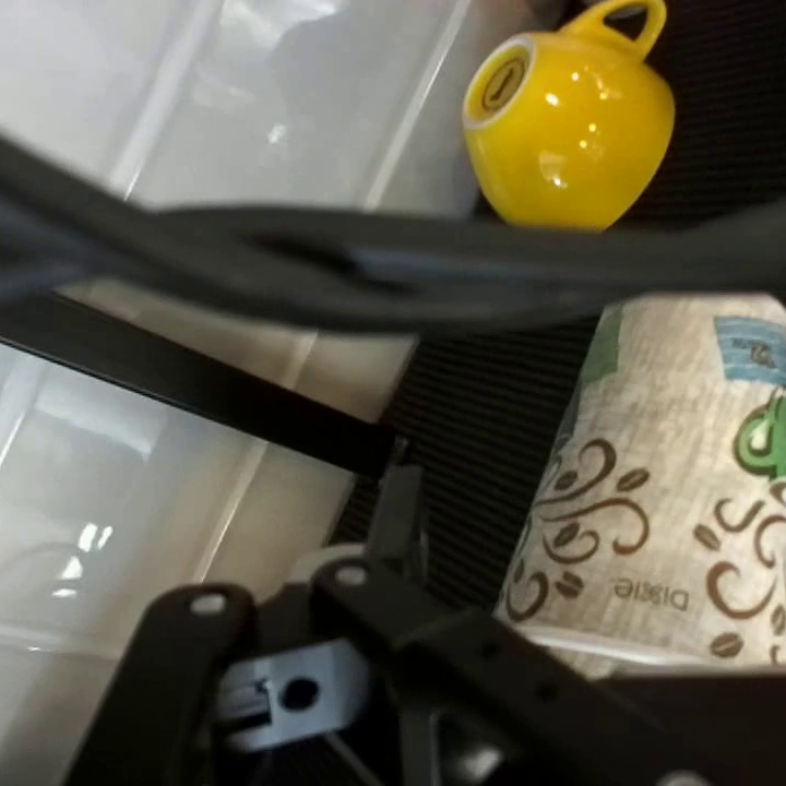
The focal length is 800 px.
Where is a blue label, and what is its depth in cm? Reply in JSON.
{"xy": [754, 340], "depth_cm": 22.4}
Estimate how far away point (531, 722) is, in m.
0.08
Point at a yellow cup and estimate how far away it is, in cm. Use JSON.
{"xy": [570, 102], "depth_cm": 32.6}
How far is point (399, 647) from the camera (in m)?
0.09
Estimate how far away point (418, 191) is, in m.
0.41
